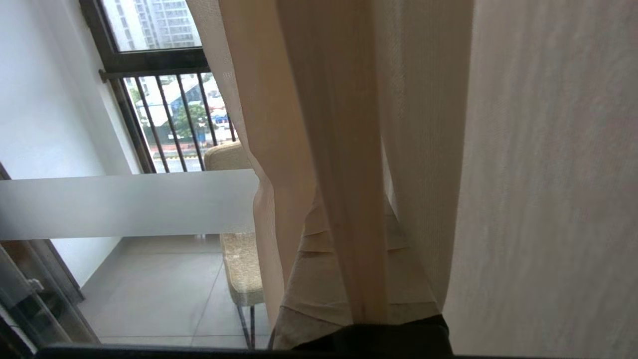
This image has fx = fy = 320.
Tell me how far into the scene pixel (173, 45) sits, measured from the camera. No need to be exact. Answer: 1.8 m
